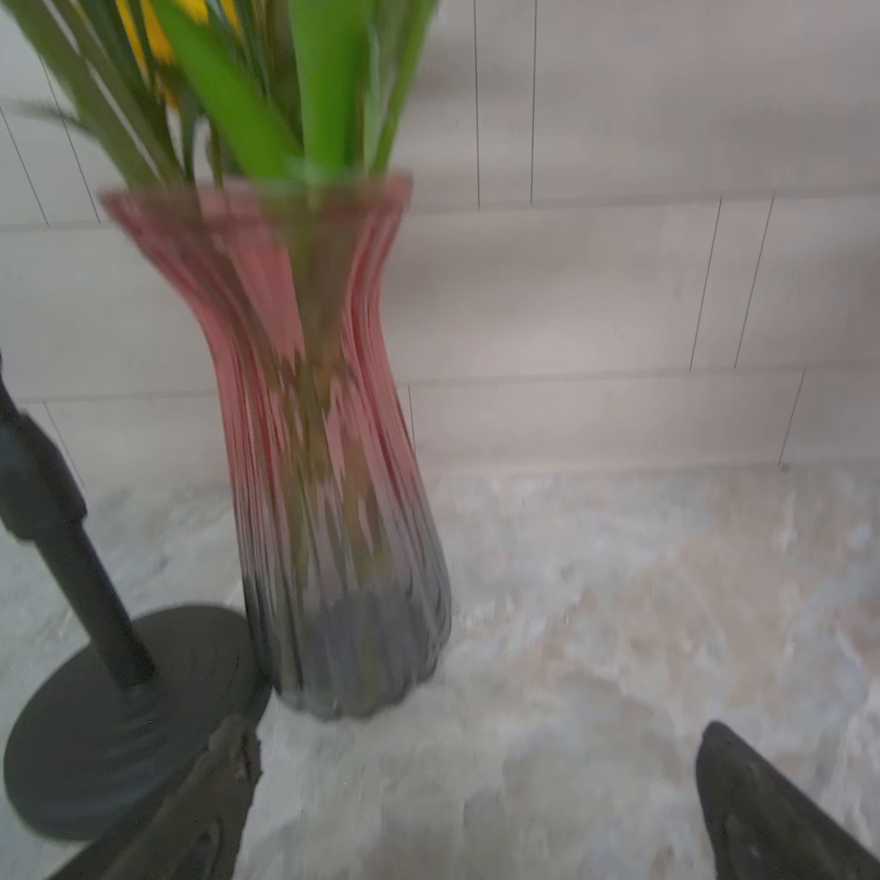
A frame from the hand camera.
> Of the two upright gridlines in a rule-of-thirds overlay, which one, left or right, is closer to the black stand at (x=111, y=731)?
Left
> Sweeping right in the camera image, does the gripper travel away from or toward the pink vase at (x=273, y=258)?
Away from
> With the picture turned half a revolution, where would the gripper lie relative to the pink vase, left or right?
Left
